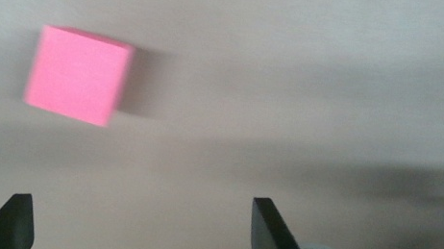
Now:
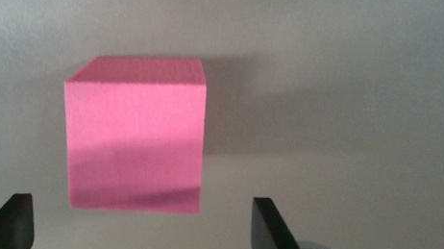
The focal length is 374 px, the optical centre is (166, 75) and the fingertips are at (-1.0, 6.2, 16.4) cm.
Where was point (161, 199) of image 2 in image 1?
[84, 110]
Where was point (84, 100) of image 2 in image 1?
[54, 39]
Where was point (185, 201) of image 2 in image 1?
[97, 115]
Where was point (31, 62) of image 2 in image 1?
[25, 20]
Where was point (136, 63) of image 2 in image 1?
[94, 36]
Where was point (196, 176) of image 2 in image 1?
[108, 102]
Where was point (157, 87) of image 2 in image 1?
[100, 43]
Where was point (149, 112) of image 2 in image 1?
[91, 57]
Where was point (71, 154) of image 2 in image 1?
[37, 69]
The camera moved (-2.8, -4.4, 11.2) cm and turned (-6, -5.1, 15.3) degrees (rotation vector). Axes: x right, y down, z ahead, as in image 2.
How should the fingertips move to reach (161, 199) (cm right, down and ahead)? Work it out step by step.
Match in image 1: (84, 110)
Lens distortion: small
Corrected for the turn = (84, 110) rotated by (6, 5.1, -15.3) degrees = (125, 87)
Parallax in y = 87 − 199 = -112 px
Pixels from centre = 87 − 75 = 12 px
Depth = (focal length × move down − pixels from centre × move ahead) ÷ parallax = (374 × (-4.4) − 12 × 11.2) ÷ (-112) = (-1645.6 − 134.4) ÷ (-112) = -1780 ÷ (-112) = 15.9 cm
Right of the camera = (x − centre x) × depth ÷ focal length = (161 − 166) × 15.9 ÷ 374 = -0.2 cm
Down from the camera = (y − centre y) × depth ÷ focal length = (199 − 75) × 15.9 ÷ 374 = 5.3 cm
From the fingertips = (right, down, depth) − fingertips = (-0.2, 5.3, 15.9) − (-1.0, 6.2, 16.4) = (0.8, -0.9, -0.5) cm
Is that point where the fingertips would close? yes
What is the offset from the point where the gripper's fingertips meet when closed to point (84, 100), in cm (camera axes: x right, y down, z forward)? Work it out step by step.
Match in image 1: (54, 39)
Lens distortion: small
Corrected for the turn = (54, 39) rotated by (6, 5.1, -15.3) degrees = (77, 27)
Parallax in y = 27 − 100 = -73 px
Pixels from centre = 27 − 75 = -48 px
Depth = (focal length × move down − pixels from centre × move ahead) ÷ parallax = (374 × (-4.4) − (-48) × 11.2) ÷ (-73) = (-1645.6 − (-537.6)) ÷ (-73) = -1108 ÷ (-73) = 15.2 cm
Right of the camera = (x − centre x) × depth ÷ focal length = (84 − 166) × 15.2 ÷ 374 = -3.3 cm
Down from the camera = (y − centre y) × depth ÷ focal length = (100 − 75) × 15.2 ÷ 374 = 1.0 cm
From the fingertips = (right, down, depth) − fingertips = (-3.3, 1.0, 15.2) − (-1.0, 6.2, 16.4) = (-2.3, -5.2, -1.2) cm
Is that point where the fingertips would close? no
